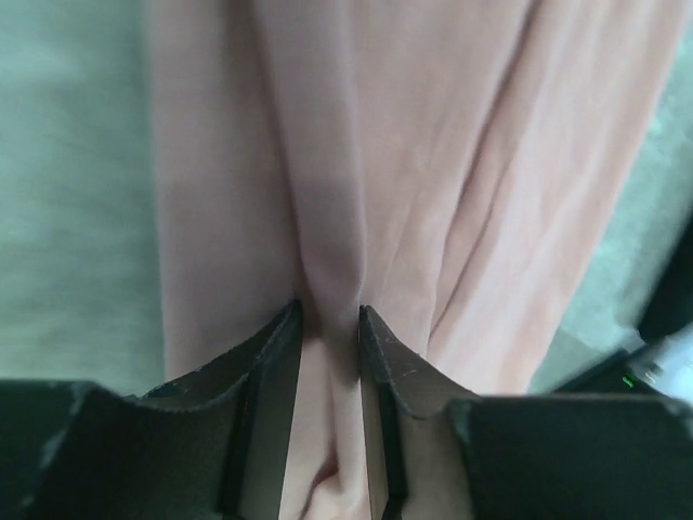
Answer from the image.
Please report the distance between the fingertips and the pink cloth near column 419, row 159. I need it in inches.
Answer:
2.5 inches
